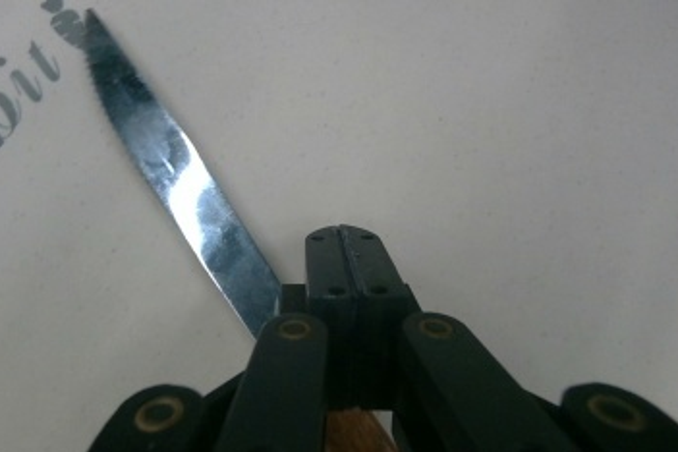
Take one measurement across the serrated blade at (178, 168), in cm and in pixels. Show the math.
Physical span ≈ 1.6 cm
Edge pixels: (152, 186), (198, 155)
Span in the image = √((198 - 152)² + (186 - 155)²) = 55 px
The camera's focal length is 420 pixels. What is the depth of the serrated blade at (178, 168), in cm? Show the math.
Depth = focal length · physical span / span in the image = 420 · 1.6 / 55 = 12.2 cm
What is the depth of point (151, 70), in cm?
12.4
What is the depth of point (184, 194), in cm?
11.7
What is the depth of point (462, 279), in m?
0.12
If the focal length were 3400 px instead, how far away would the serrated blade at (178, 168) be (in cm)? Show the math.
Depth = focal length · physical span / span in the image = 3400 · 1.6 / 55 = 98.9 cm
